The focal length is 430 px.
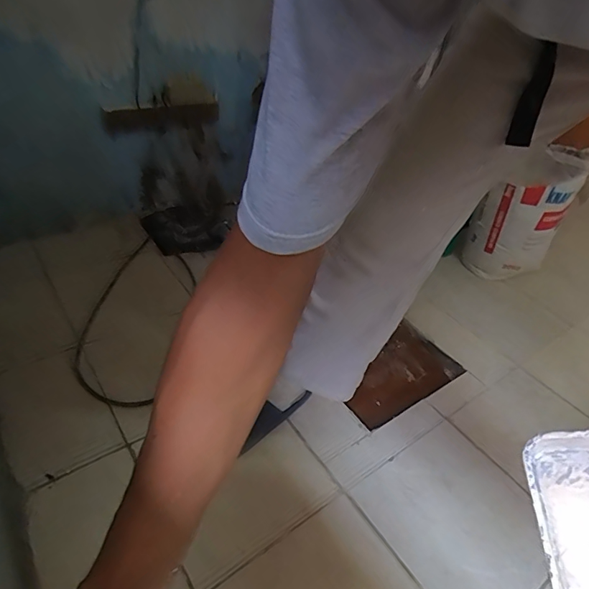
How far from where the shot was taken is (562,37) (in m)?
0.261

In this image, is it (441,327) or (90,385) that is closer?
(90,385)

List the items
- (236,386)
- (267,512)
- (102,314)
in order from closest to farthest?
(236,386), (267,512), (102,314)

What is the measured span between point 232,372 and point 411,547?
650 millimetres

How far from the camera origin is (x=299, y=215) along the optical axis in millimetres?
245

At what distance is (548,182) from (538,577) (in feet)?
3.245

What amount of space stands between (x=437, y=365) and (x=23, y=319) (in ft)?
3.667

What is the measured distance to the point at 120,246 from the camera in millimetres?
1399

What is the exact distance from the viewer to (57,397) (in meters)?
0.910

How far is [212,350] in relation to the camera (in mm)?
280

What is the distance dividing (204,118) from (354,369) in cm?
110.2

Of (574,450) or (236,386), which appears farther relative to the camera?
(574,450)

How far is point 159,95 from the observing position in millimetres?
1323

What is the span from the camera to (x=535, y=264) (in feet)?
4.621

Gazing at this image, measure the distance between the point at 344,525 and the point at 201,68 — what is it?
1308 millimetres

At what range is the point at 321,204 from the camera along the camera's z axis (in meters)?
0.243

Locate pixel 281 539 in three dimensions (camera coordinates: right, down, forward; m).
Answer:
(-0.023, 0.418, 0.739)

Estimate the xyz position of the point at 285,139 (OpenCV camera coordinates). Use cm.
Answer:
(-0.5, -8.2, 22.6)

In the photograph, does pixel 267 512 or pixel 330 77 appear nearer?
pixel 330 77

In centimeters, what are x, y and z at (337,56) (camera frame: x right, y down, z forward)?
(2.0, -11.1, 19.9)

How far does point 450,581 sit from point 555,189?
3.461 ft

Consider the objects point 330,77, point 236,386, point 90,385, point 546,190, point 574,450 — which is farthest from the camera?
point 546,190

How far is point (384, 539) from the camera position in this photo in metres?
0.756
